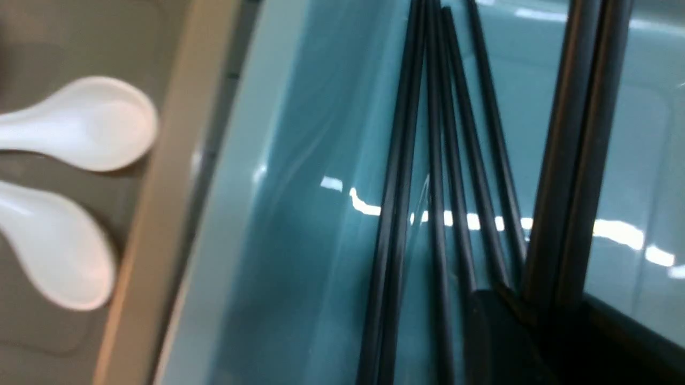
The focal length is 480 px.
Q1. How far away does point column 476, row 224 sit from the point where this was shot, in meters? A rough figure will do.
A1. 0.22 meters.

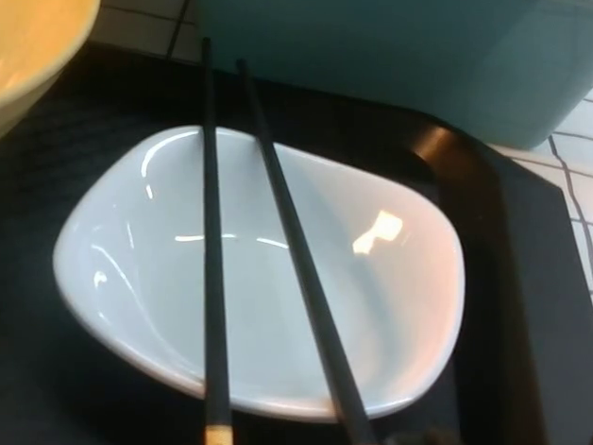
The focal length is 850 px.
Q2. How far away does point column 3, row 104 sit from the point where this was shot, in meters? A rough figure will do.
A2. 0.22 meters.

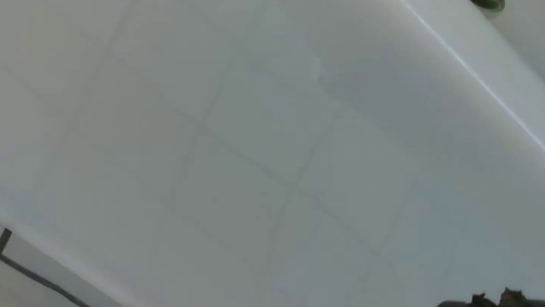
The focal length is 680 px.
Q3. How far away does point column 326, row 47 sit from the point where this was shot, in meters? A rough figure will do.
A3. 0.13 meters.

